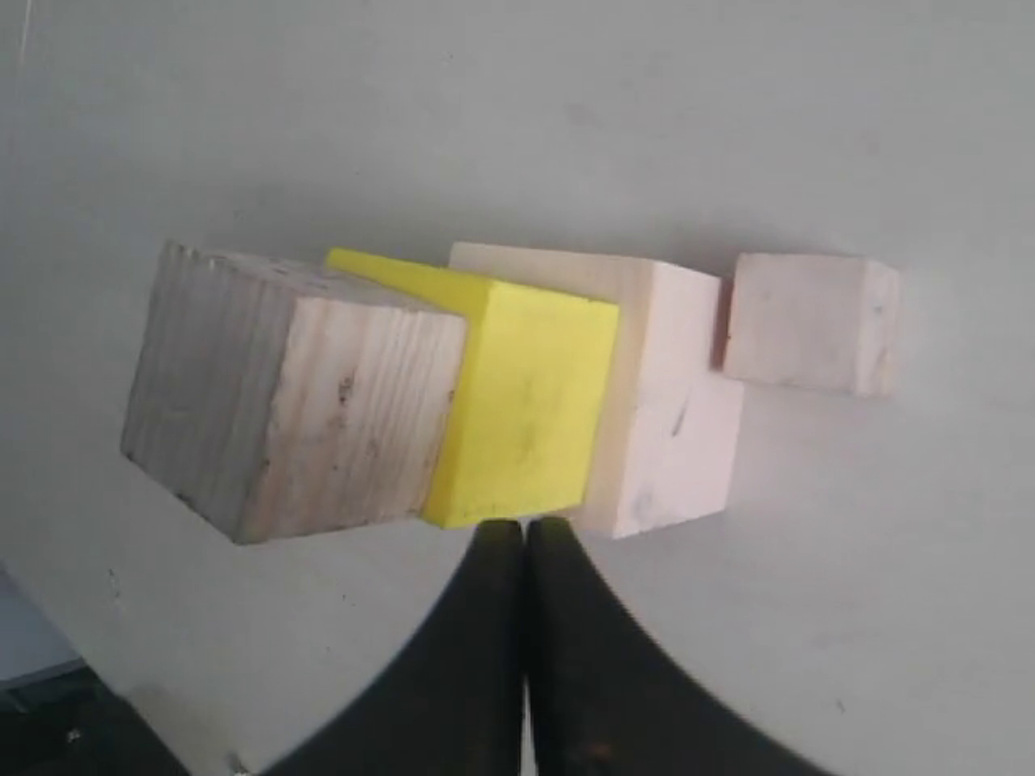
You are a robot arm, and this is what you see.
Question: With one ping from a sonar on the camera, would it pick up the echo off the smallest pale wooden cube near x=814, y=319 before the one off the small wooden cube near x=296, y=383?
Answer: no

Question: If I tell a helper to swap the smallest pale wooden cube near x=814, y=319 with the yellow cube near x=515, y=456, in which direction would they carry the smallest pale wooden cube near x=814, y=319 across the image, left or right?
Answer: left

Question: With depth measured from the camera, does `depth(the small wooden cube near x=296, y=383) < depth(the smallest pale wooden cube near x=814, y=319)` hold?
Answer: yes

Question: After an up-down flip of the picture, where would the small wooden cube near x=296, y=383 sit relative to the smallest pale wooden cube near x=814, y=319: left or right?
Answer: left

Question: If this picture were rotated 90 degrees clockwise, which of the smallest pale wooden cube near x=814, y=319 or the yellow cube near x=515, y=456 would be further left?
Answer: the yellow cube

